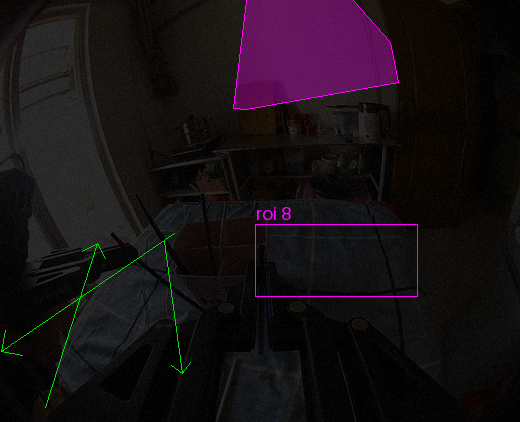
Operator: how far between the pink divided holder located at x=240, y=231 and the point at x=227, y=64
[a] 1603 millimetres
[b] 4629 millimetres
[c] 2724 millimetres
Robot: a
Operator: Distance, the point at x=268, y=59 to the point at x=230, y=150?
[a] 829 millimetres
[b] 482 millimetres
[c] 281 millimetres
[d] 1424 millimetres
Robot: a
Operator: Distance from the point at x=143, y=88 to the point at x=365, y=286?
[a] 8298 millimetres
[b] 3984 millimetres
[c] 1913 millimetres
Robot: c
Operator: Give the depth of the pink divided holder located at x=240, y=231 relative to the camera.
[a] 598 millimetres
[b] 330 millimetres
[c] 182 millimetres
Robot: b
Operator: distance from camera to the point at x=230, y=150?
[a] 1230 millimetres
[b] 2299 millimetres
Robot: a
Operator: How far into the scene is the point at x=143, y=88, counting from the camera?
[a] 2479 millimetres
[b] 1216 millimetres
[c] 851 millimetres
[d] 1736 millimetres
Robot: b
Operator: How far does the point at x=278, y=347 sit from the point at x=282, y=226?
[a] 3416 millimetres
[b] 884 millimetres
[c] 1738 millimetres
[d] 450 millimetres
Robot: d
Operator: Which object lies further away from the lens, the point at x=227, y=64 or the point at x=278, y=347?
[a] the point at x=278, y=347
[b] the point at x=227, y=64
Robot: b
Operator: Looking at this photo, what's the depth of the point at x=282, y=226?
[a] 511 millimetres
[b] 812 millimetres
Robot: a
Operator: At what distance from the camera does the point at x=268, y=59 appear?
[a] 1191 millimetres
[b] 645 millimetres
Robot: a
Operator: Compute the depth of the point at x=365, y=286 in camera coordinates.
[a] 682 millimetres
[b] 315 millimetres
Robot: b
